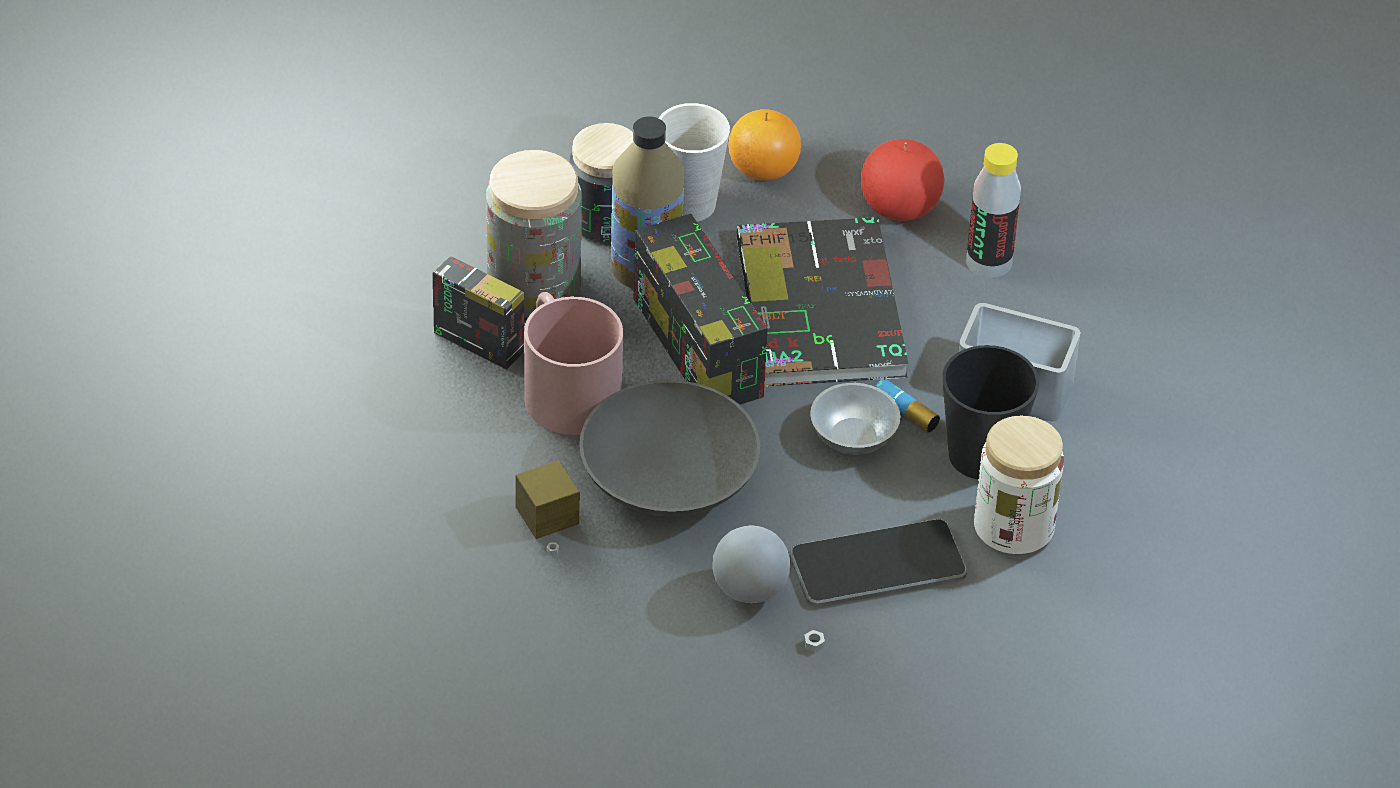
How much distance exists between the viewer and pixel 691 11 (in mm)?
3993

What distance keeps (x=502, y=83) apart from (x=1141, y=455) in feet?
2.496

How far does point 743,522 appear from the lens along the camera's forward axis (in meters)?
3.516

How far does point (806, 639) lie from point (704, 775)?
16.7 cm

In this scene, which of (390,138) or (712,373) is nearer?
(712,373)

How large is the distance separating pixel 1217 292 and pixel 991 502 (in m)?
0.405

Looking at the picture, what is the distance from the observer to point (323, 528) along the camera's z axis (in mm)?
3496

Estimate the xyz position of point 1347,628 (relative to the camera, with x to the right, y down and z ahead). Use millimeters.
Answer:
(557, 202, 3450)

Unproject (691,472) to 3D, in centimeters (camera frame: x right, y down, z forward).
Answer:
(-0.8, 7.0, 355.0)

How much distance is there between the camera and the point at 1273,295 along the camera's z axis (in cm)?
373.4

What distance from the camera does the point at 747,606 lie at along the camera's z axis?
11.311ft

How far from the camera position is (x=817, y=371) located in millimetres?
3629

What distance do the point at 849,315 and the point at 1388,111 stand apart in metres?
0.624

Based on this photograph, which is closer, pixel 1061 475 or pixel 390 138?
pixel 1061 475

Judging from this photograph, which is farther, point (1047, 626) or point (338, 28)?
point (338, 28)

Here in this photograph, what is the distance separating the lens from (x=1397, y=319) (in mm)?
3716

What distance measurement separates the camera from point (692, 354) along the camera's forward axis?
141.48 inches
